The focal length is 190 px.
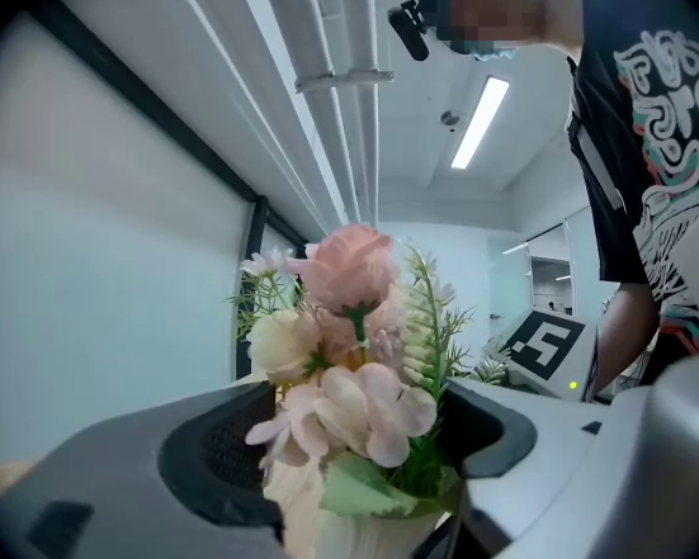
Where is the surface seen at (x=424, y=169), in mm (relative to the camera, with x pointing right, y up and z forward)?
(1212, 1838, 2801)

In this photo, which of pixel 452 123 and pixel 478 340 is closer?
pixel 452 123

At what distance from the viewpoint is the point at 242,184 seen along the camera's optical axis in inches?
42.73

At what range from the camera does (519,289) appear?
2.672 m

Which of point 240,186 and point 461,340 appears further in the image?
point 461,340

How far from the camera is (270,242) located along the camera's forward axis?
5.099 feet

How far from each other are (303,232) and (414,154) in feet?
7.099

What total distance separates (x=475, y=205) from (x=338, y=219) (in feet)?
8.971

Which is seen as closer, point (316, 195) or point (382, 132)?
point (316, 195)

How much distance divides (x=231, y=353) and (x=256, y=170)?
3.719 feet

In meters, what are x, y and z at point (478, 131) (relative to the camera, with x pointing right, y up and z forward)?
(1.306, 1.558, 1.459)

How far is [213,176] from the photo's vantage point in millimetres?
892

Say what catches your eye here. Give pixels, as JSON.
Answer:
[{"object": "lowest blooms", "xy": [346, 407]}]

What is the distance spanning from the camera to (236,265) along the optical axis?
1159mm

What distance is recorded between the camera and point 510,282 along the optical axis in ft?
8.937

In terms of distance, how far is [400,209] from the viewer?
323.7 centimetres

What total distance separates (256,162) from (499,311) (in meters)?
3.678

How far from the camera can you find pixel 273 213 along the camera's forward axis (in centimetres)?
143.1
